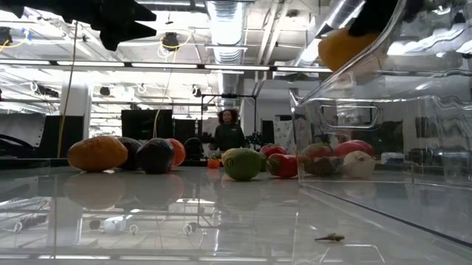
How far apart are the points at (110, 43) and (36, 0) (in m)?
0.119
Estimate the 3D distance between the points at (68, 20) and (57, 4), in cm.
3.9
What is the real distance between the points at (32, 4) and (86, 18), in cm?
7.6
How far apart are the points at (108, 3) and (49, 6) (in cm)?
10.5
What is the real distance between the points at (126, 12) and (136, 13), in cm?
1.5
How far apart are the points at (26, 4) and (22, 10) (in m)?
0.017
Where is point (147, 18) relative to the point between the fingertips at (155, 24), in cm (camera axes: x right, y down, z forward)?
-0.3, 0.3, -3.3
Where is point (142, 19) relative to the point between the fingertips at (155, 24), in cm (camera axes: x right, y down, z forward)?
-1.0, 0.6, -3.2
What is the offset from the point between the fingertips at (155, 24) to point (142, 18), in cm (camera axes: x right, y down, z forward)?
-0.9, 0.5, -3.7
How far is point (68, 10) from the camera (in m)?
0.388
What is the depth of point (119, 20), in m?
0.452
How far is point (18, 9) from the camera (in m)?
0.380
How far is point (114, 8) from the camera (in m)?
0.380
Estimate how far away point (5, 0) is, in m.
0.360
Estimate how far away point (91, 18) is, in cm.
39.6
